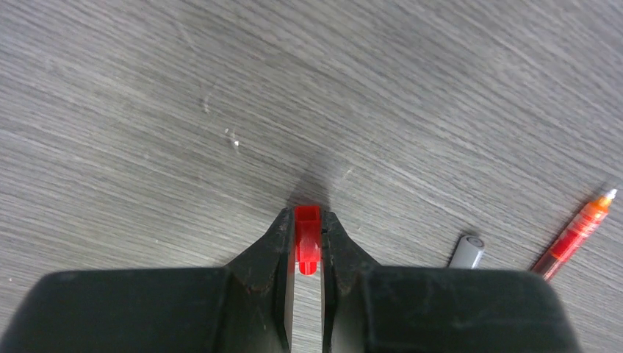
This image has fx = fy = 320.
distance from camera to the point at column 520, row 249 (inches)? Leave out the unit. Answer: 7.0
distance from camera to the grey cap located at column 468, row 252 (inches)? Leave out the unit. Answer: 6.5
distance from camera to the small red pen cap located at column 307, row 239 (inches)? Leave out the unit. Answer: 5.5
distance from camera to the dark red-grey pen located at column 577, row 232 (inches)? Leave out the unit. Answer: 6.5
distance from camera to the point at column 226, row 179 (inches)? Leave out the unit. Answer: 5.5
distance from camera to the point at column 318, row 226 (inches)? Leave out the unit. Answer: 5.4
